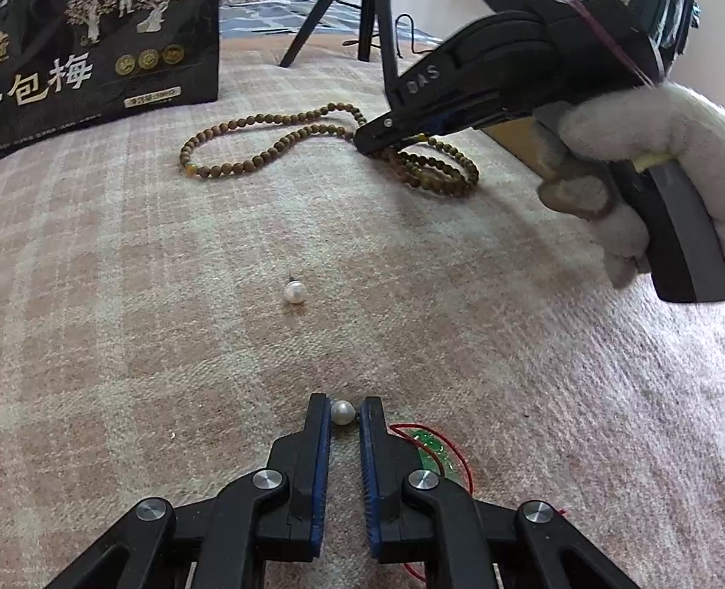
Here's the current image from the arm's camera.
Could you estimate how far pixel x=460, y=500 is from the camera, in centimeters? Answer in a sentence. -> From where the picture was taken, pixel x=460, y=500 is about 6.5 cm away.
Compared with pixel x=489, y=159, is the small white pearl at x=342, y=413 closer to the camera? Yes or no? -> Yes
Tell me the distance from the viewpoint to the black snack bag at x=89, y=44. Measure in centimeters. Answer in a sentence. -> In camera coordinates, the black snack bag at x=89, y=44 has a depth of 18.0 cm.
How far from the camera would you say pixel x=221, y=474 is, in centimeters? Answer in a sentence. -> The z-distance from the camera to pixel x=221, y=474 is 10.1 cm.
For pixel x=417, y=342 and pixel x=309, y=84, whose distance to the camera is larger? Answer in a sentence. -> As for pixel x=417, y=342 and pixel x=309, y=84, the farther away is pixel x=309, y=84.
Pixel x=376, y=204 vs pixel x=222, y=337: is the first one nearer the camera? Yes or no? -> No
